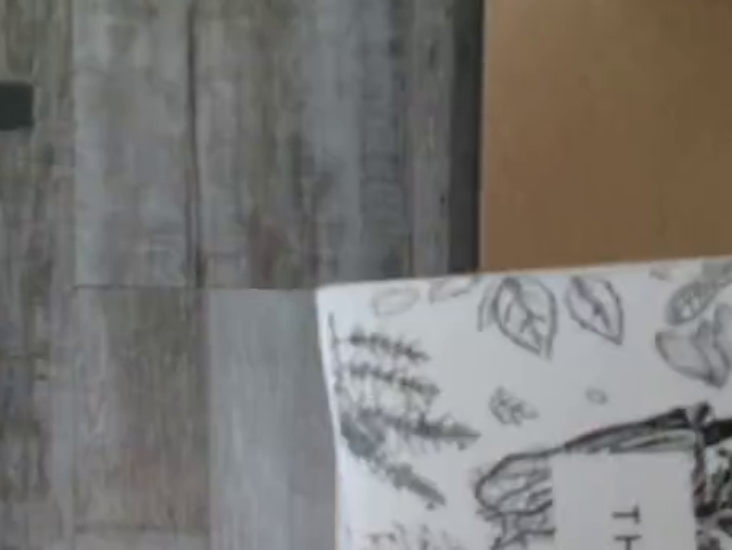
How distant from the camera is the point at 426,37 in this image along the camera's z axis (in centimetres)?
39.3

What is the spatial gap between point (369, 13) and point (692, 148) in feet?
0.47

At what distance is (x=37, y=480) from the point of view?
0.38 meters

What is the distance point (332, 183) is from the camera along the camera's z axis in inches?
15.30

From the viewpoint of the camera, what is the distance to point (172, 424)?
38.0 centimetres

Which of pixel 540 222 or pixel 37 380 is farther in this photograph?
pixel 37 380

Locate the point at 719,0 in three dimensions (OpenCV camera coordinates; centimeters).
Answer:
(11.1, -8.6, 31.8)

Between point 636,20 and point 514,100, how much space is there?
0.04 metres

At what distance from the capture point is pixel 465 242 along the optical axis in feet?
1.28

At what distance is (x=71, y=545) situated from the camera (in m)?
0.38

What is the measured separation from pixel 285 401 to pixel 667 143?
171 millimetres

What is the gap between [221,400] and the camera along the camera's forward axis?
1.253 ft

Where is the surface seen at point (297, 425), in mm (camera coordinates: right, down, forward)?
(-28, 60, 383)

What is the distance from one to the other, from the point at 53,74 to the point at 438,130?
154mm

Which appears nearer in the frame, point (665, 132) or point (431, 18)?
point (665, 132)

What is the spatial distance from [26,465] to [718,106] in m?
0.28

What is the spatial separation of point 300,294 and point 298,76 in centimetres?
8.7

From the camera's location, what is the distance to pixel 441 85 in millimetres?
392

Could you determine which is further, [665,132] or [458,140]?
[458,140]

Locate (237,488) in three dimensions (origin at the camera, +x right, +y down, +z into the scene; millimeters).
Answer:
(-51, 85, 380)

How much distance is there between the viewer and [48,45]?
38.6 centimetres
